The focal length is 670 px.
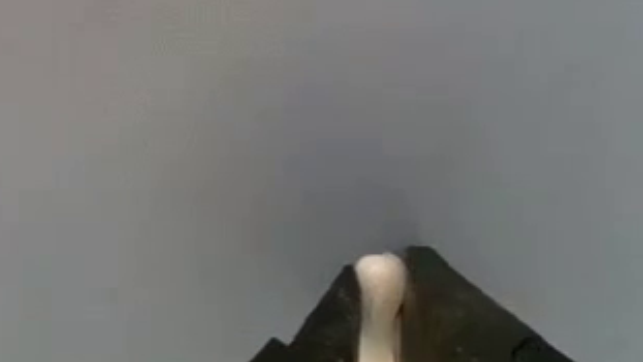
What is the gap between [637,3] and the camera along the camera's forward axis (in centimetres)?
9.9

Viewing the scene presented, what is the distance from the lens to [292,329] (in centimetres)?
10.4

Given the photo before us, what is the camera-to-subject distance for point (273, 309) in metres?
0.103

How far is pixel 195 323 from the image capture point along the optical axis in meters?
0.103

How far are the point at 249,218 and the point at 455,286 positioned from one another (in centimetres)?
3.2

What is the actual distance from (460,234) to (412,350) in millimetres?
22

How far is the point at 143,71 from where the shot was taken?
0.326ft

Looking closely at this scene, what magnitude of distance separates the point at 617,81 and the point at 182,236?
0.067 meters

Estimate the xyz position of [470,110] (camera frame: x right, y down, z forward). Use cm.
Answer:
(2.1, -1.0, 9.7)

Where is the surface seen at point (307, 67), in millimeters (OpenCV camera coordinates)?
(-2, -17, 99)

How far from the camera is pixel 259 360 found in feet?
0.224

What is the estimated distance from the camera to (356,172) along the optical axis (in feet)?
0.327

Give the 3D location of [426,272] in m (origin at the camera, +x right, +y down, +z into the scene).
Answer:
(0.015, 0.013, 0.095)

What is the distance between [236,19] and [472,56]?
0.115 feet

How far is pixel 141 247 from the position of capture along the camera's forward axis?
0.102m

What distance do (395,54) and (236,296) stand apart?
4.4cm

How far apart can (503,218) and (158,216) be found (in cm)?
5.1

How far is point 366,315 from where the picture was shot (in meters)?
0.091
